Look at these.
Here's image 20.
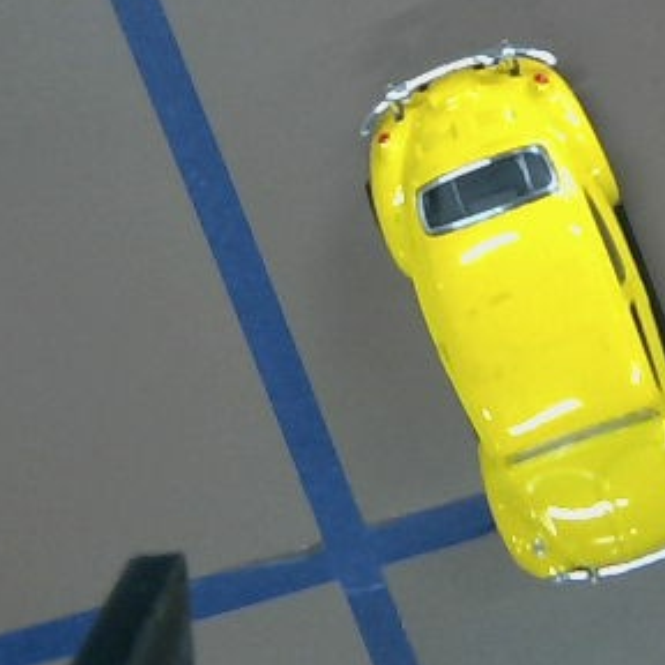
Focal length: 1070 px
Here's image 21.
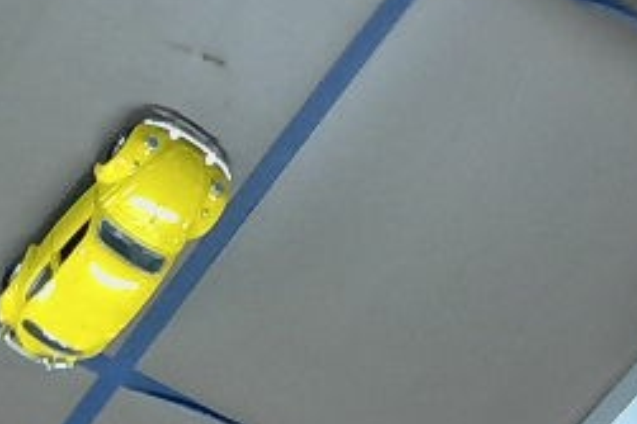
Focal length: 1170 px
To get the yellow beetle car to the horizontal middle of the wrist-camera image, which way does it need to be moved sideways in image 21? right
